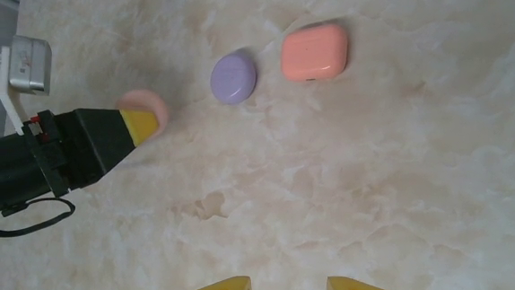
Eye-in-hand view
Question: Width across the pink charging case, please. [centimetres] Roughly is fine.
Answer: Best guess: 6 cm.

